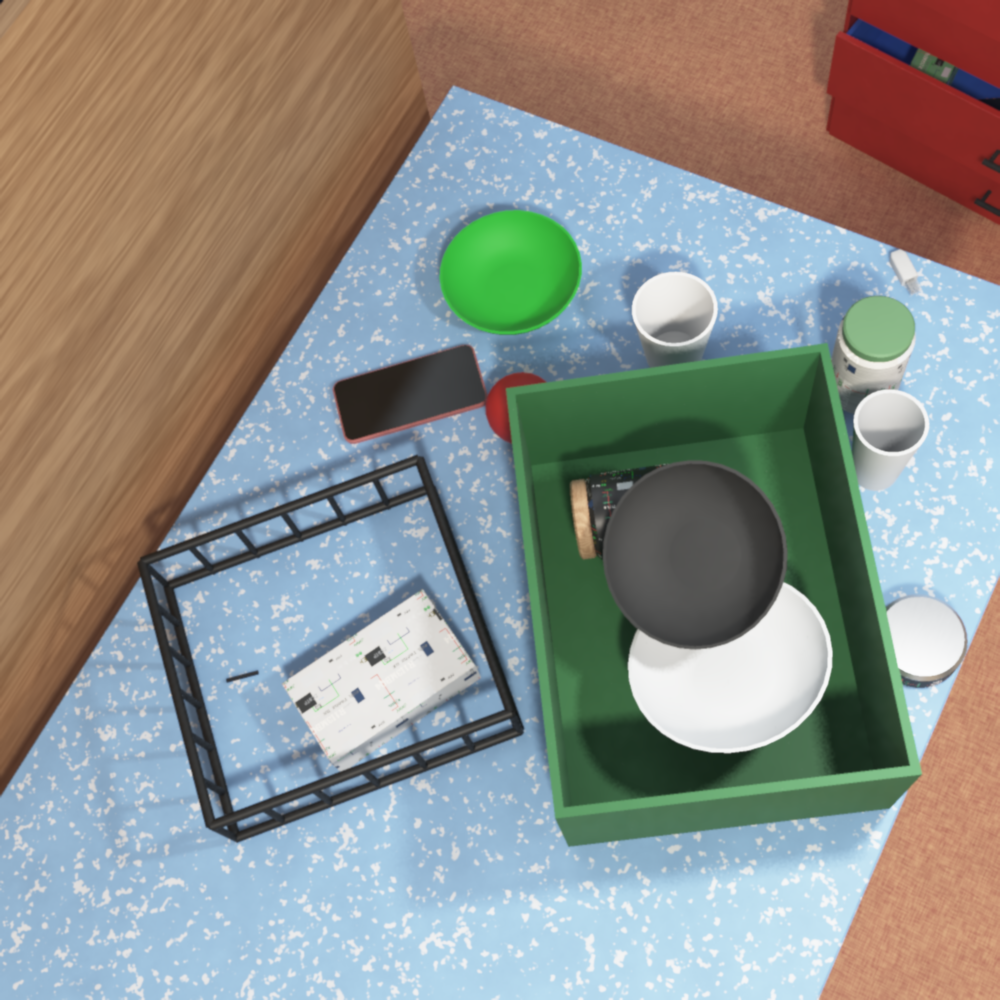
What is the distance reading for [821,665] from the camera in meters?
1.206

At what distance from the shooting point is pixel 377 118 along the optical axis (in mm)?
1611

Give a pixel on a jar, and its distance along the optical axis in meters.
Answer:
(872, 349), 1.291 meters

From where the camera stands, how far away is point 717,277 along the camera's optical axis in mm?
1486

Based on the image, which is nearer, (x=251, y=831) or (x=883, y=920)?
(x=251, y=831)

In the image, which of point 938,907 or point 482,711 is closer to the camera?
point 482,711

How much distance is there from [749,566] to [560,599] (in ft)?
0.728

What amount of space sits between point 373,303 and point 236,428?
208 mm

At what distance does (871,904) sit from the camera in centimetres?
205.4

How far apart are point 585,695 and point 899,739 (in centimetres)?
31.6

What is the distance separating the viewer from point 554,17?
275.2cm

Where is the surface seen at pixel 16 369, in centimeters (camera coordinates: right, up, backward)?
(-42.6, 11.5, -119.7)

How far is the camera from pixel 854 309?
1309 millimetres

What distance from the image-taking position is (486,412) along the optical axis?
1406mm

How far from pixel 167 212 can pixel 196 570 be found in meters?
0.366

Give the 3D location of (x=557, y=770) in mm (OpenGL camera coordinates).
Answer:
(48, -226, -1134)

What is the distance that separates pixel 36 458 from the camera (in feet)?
4.191

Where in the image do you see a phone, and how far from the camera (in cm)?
(409, 394), 146.5 cm
